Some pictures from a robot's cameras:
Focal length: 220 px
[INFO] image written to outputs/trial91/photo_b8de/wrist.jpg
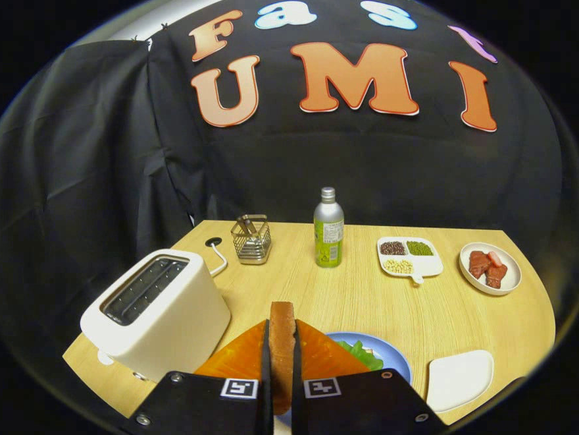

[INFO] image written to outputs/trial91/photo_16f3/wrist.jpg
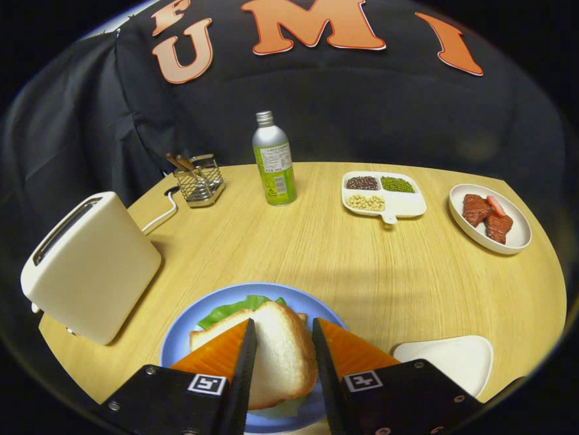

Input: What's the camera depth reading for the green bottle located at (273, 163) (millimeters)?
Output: About 353 millimetres
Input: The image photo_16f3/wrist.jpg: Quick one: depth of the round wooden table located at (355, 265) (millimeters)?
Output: About 268 millimetres
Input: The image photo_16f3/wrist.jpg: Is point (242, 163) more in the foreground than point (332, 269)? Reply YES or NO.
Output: NO
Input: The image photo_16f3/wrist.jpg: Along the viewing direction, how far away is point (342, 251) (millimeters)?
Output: About 294 millimetres
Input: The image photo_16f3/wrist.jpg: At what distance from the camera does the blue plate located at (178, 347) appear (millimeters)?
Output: About 162 millimetres
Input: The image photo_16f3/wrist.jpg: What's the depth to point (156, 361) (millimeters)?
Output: About 163 millimetres
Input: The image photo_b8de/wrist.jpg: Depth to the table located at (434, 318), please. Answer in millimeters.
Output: About 279 millimetres
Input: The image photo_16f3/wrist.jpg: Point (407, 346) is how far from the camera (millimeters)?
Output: About 152 millimetres
